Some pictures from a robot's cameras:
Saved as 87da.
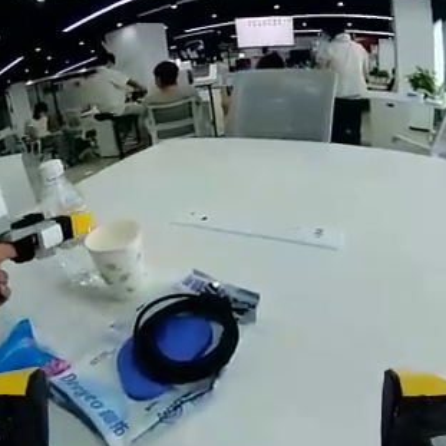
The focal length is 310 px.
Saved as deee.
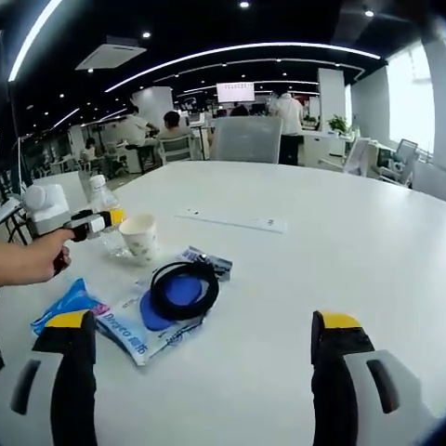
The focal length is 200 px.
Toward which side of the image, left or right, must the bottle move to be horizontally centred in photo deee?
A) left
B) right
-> B
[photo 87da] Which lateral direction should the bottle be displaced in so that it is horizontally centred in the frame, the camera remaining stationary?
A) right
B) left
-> A
